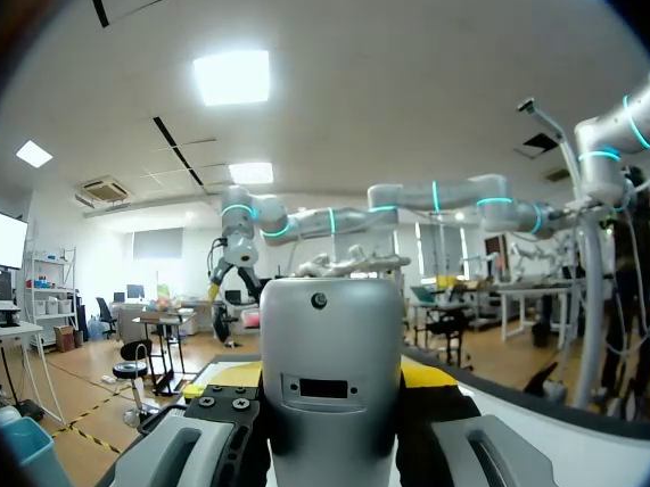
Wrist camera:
dist the probe at (332,322) to pixel (455,236): 5.41 meters
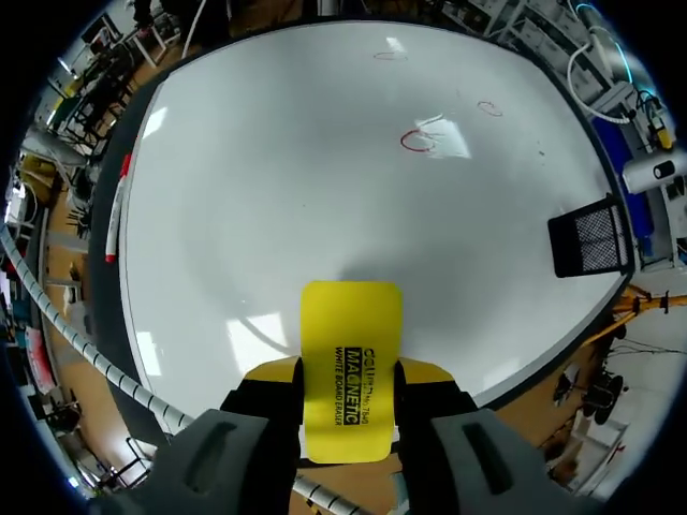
dist the eraser at (350,358) to pixel (290,123): 0.21 meters
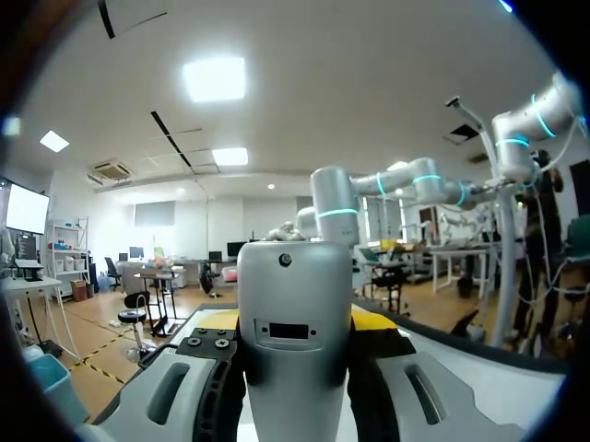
dist pixel (214,256) to pixel (316,126): 3.66 meters
